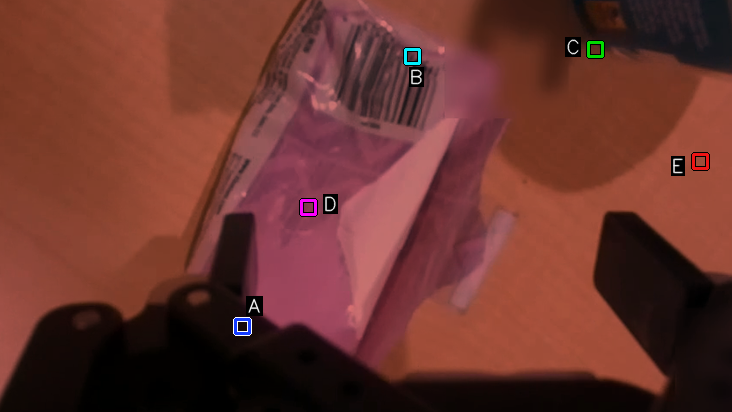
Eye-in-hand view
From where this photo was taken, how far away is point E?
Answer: 0.27 metres
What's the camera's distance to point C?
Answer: 0.23 metres
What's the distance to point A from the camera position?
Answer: 0.11 metres
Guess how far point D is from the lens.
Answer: 0.20 metres
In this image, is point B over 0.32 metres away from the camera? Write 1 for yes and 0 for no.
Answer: 0
